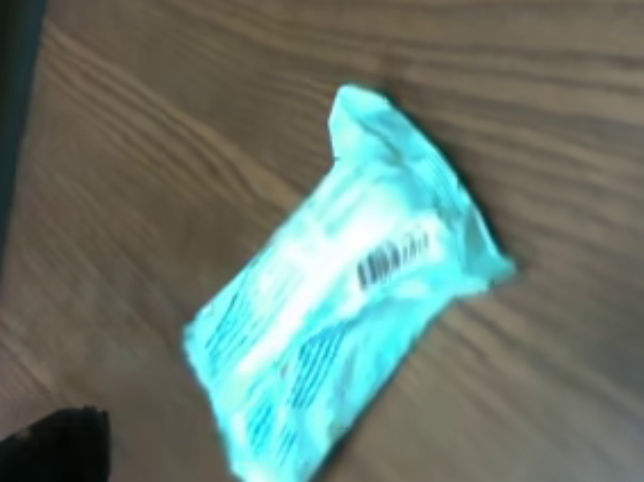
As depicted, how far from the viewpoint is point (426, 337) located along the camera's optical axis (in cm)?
23.1

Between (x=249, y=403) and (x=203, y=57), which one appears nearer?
(x=249, y=403)

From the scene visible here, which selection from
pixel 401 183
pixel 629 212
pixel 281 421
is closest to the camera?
pixel 629 212

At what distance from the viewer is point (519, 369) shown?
206mm

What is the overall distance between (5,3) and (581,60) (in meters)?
0.32

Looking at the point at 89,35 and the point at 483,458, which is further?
the point at 89,35

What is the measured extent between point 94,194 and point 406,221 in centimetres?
22.0

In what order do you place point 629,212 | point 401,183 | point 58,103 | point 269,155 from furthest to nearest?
1. point 58,103
2. point 269,155
3. point 401,183
4. point 629,212

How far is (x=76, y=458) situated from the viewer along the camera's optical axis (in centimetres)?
9.7

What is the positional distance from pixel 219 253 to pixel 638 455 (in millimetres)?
180

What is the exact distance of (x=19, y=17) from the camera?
40.8 centimetres

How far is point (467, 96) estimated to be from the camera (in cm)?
21.6

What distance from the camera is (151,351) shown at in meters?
0.34

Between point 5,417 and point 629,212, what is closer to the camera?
point 629,212

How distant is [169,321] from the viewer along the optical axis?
0.33 metres

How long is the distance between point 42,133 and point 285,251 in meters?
0.24

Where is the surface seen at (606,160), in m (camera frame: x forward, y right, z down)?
(0.184, 0.075, -0.021)

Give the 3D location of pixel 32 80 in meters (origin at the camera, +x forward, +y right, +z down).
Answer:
(0.425, -0.153, -0.088)

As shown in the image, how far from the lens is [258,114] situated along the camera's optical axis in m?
0.29

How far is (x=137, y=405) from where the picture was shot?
13.95 inches

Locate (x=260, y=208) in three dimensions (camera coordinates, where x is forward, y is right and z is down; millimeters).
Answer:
(287, -22, -13)

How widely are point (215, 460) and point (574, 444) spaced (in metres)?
0.16
